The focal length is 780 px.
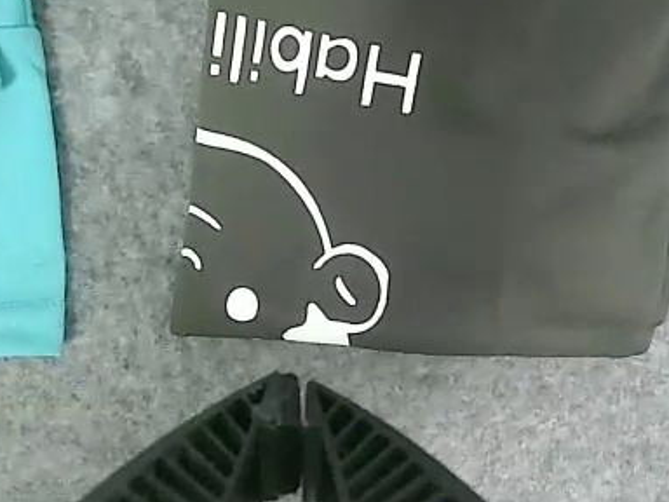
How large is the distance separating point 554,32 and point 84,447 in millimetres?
207

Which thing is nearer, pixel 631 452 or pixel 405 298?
pixel 405 298

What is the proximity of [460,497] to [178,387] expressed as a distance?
18.4cm

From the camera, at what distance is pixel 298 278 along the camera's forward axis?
25.4 cm

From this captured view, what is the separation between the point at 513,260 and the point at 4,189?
0.17m

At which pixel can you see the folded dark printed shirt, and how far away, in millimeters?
(476, 201), 252 millimeters

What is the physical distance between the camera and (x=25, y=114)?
0.25m

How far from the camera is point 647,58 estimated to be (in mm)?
251

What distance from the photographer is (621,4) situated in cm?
24.7

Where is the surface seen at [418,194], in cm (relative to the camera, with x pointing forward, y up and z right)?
(25.4, 1.8, 2.7)

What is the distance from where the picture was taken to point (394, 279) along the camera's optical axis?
0.26m

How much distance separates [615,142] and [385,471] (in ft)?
0.57

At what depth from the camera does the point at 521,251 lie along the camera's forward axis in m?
0.25

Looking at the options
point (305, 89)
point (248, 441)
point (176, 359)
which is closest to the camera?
point (248, 441)

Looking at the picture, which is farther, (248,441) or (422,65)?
(422,65)

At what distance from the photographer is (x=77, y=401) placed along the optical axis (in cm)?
26.7

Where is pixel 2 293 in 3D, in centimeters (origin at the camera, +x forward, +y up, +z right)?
(25.9, -1.4, -10.8)

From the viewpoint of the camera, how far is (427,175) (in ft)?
0.83
